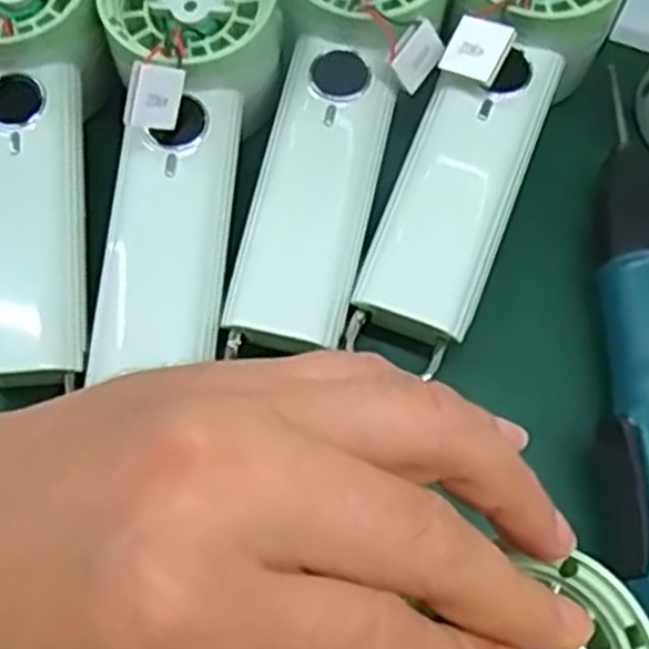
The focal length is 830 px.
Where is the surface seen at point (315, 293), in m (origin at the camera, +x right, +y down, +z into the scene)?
(-0.003, -0.010, 0.277)

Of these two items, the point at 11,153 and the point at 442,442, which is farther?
the point at 11,153

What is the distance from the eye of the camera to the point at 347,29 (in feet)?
0.99

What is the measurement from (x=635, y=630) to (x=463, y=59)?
0.624ft

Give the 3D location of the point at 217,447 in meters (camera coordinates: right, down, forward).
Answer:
(-0.019, 0.022, 0.151)

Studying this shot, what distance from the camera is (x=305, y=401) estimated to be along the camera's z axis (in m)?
0.17

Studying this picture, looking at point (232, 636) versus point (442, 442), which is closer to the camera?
point (232, 636)

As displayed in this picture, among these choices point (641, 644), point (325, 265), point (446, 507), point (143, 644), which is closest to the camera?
point (143, 644)

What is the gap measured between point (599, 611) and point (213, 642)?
117 mm

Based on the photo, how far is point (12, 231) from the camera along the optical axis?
0.897ft

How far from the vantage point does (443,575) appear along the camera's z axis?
0.544 feet

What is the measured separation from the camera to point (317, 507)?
155 mm

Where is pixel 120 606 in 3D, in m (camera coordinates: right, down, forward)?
(-0.033, 0.046, 0.133)

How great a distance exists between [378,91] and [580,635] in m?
0.19

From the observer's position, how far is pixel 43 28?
0.29 meters

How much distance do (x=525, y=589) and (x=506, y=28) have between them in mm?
190

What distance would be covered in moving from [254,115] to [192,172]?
4.6cm

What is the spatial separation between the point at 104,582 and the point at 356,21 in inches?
8.89

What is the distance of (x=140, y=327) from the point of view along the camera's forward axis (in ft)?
0.87

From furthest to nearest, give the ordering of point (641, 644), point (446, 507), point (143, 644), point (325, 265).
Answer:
point (325, 265) > point (641, 644) > point (446, 507) > point (143, 644)

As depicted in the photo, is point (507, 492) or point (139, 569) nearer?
point (139, 569)

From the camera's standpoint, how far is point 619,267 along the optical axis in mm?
286

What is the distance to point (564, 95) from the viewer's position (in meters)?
0.35
